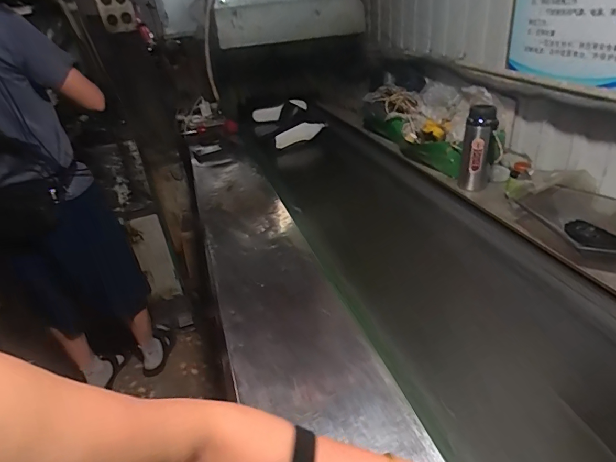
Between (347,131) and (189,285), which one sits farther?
(189,285)

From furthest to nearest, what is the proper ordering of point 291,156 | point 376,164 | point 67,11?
1. point 376,164
2. point 291,156
3. point 67,11

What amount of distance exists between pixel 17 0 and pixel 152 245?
0.971m

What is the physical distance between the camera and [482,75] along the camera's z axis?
1.301 m

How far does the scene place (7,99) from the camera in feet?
3.232

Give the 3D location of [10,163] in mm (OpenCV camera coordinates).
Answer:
(-776, -175, 1047)

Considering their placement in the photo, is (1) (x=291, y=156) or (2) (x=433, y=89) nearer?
(2) (x=433, y=89)

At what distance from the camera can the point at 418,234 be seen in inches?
70.73

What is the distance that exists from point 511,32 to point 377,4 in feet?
3.031

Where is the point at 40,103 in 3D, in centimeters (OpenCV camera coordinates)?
(-70.0, -33.3, 105.2)

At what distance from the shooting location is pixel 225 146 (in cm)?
157.5

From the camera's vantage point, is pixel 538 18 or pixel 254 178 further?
pixel 254 178

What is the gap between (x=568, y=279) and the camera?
837 millimetres

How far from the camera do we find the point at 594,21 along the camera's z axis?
0.903 metres

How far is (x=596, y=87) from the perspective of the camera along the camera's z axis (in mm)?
914

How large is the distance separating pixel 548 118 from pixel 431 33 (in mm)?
647

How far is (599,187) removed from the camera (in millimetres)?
968

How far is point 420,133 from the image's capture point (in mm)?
1363

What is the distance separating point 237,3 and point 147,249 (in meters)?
1.082

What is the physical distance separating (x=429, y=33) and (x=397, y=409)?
56.75 inches

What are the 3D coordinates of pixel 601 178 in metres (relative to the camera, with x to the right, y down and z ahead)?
(0.706, -0.127, 0.968)

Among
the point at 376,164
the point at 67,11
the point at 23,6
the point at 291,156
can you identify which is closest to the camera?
the point at 23,6

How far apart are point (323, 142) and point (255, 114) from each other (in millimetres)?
504
